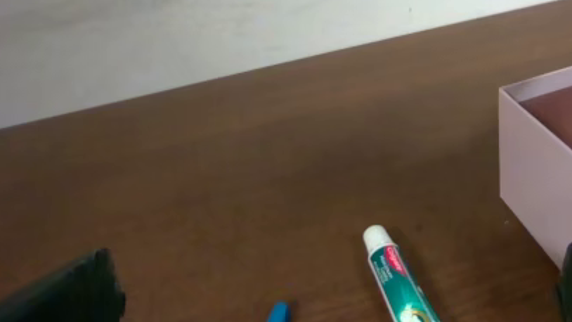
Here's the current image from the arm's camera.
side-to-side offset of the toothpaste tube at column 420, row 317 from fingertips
4.2 cm right
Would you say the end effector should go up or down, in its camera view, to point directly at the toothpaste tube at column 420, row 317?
down
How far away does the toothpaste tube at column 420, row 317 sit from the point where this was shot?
approximately 24.4 cm
